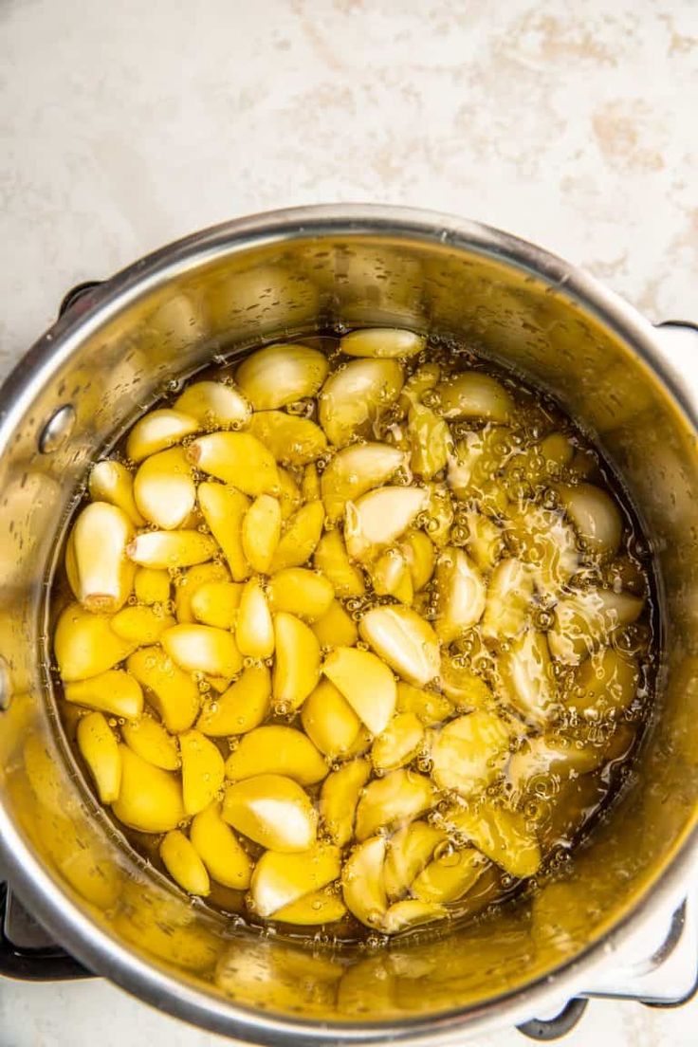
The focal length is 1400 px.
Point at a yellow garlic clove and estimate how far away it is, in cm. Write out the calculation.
Location: (101, 557)
Endpoints: (101, 502), (101, 611)
Size in the image = 611 - 502 = 109 px
Actual size ~ 3.2 cm
Distance from the camera = focal length * actual size / size in the image = 1400 * 3.2 / 109 = 41.1 cm
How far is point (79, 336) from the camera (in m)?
0.359
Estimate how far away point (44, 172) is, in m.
0.450
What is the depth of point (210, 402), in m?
0.421
